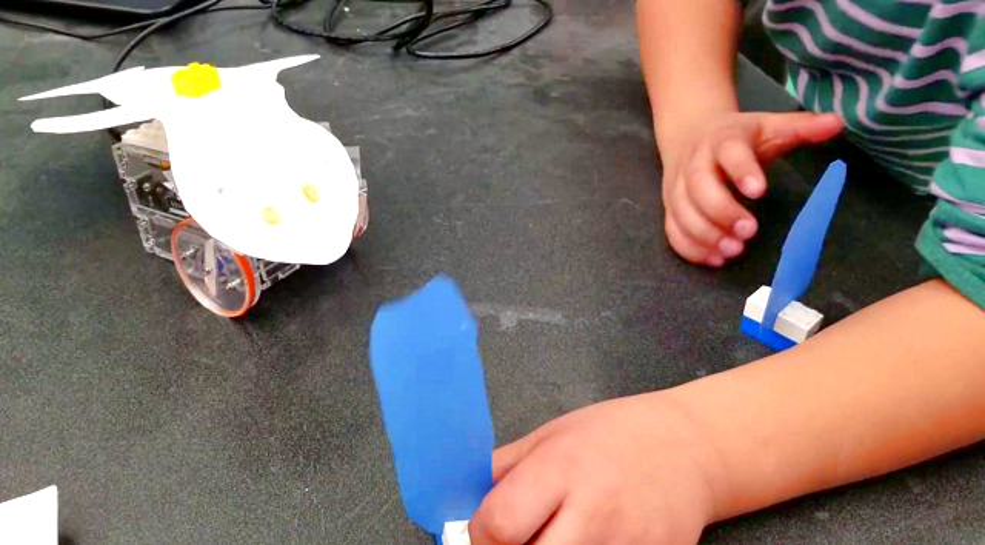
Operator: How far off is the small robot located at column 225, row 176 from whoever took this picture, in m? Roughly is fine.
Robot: 0.54 meters.
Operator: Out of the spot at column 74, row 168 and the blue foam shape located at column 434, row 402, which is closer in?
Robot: The blue foam shape located at column 434, row 402.
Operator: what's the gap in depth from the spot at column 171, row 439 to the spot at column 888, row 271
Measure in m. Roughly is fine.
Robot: 0.11 meters.
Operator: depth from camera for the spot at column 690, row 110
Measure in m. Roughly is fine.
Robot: 0.75 meters.
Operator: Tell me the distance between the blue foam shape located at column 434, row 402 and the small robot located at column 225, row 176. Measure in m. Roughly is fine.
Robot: 0.19 meters.
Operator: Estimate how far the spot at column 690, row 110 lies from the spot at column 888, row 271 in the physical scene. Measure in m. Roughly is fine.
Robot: 0.18 meters.
